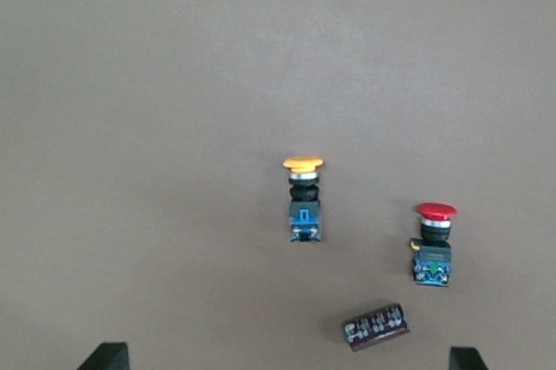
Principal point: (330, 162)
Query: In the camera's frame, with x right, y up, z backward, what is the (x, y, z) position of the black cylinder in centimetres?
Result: (4.7, -15.9, -53.6)
